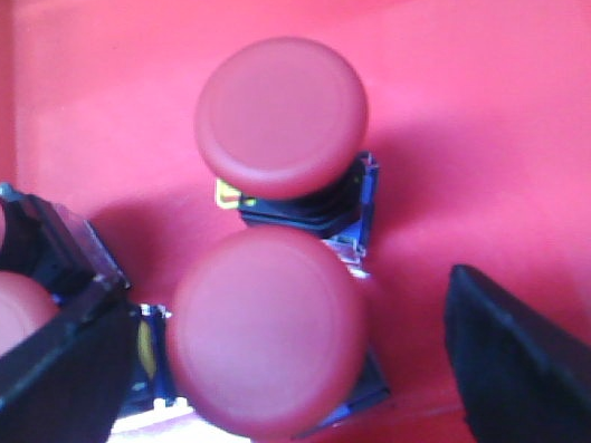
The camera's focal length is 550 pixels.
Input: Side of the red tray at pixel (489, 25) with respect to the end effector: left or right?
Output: I'd say right.
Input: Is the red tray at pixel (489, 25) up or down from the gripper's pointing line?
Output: In gripper coordinates, pointing straight at the red tray at pixel (489, 25) requires the gripper to move up.
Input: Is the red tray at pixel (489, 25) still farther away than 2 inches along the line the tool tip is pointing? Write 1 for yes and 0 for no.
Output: 1
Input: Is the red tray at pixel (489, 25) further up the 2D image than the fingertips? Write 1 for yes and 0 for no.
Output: 1.
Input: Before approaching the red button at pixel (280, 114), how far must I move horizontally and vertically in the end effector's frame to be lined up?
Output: Move the gripper 4 millimetres left and 39 millimetres up.
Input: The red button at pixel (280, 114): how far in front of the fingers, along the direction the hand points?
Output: The red button at pixel (280, 114): 16 millimetres.
